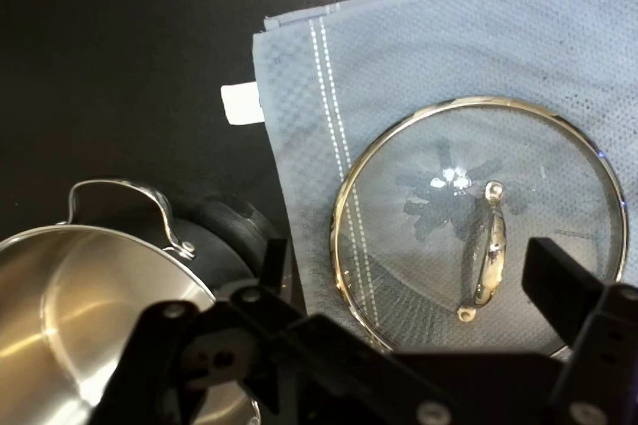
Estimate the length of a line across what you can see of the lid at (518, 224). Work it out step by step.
True size ≈ 24.2 cm
Edges: (334, 218), (627, 228)
Size in the image = sqrt((627 - 334)^2 + (228 - 218)^2) = 293 px
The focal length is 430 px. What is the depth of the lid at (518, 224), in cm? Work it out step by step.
Depth = focal length * true size / size in the image = 430 * 24.2 / 293 = 35.5 cm
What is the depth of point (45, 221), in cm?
43.1
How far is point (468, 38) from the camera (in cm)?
35.4
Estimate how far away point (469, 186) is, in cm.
37.4
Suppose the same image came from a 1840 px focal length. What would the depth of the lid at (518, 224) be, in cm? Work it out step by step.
Depth = focal length * true size / size in the image = 1840 * 24.2 / 293 = 152.0 cm
